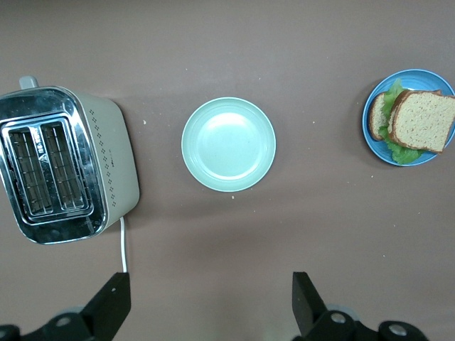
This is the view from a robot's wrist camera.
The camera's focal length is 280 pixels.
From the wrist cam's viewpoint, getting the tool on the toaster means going up.
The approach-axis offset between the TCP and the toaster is 0.290 m.
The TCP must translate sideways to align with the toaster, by 0.255 m to the left.
